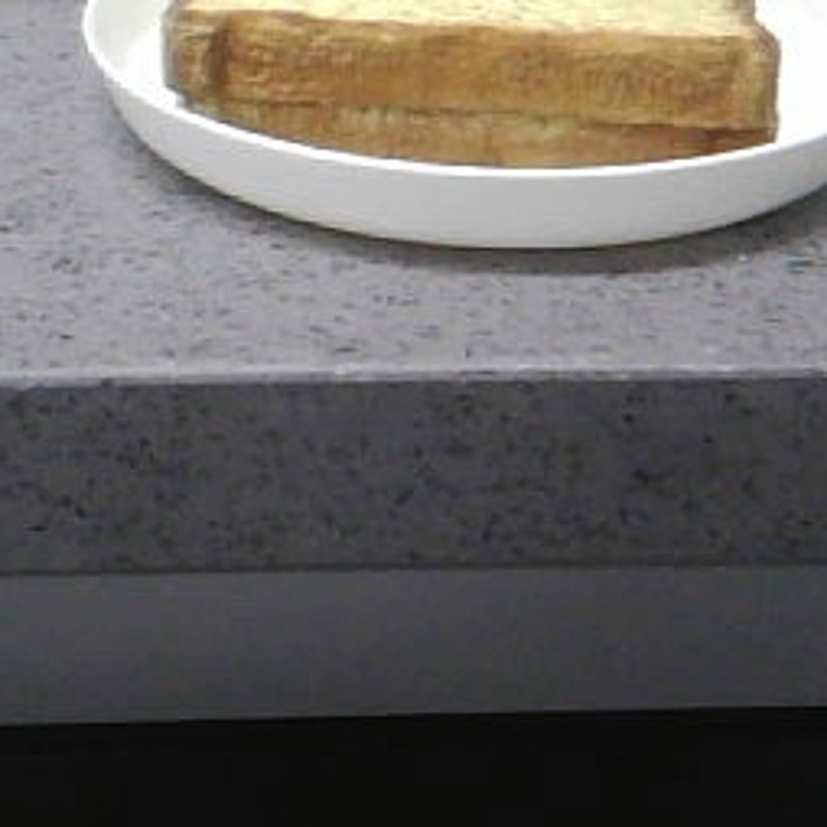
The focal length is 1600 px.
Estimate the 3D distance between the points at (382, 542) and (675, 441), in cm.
5.2
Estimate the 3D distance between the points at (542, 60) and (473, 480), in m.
0.08
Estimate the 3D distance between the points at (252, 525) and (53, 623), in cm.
5.6
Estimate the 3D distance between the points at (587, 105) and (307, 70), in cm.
5.3
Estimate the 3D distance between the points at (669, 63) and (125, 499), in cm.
12.4
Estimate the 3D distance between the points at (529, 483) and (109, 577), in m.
0.09
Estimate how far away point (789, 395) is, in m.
0.27
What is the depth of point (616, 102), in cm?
29.5
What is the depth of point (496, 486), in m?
0.27
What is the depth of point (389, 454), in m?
0.27
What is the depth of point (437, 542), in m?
0.28
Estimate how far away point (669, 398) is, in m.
0.26
